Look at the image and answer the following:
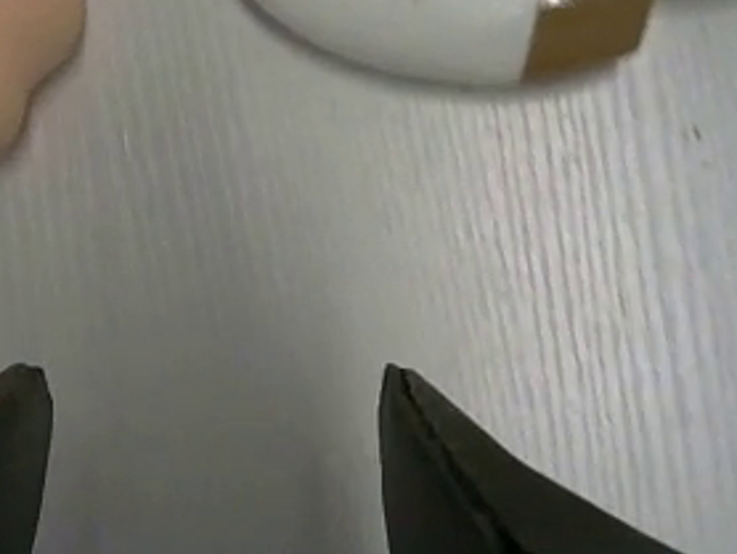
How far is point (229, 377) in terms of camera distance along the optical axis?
250 millimetres

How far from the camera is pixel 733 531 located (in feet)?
0.812

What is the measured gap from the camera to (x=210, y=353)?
250 mm

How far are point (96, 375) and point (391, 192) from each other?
0.084 meters

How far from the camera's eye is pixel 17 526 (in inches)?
5.10

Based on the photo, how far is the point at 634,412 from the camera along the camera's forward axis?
0.248 metres

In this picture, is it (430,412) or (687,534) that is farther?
(687,534)

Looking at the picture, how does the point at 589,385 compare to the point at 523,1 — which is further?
the point at 589,385

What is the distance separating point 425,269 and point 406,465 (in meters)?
0.126

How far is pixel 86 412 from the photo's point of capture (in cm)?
25.0

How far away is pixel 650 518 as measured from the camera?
0.813 ft

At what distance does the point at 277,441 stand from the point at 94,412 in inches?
1.80

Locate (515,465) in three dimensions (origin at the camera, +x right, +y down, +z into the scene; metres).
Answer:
(0.015, 0.019, 0.109)

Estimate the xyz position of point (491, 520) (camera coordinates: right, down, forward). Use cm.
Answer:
(1.1, 2.1, 9.3)

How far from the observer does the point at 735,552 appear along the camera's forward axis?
0.247 meters

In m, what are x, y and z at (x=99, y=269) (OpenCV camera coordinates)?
(-0.066, -0.002, 0.250)

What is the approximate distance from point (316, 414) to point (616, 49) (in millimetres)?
107

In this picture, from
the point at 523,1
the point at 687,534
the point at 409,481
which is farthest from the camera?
the point at 687,534

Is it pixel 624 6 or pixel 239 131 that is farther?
pixel 239 131

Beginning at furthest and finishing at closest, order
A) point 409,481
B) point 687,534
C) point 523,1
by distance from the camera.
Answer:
point 687,534
point 523,1
point 409,481

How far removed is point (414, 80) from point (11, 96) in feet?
0.309

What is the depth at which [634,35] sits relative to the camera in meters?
0.232

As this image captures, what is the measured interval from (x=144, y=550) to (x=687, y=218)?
0.151 metres
